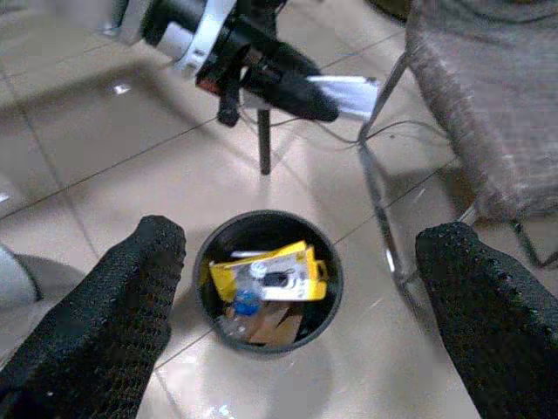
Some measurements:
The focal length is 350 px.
d(the yellow packet at column 271, row 269, the point at column 155, row 352): 597 mm.
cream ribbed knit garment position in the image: No cream ribbed knit garment in view.
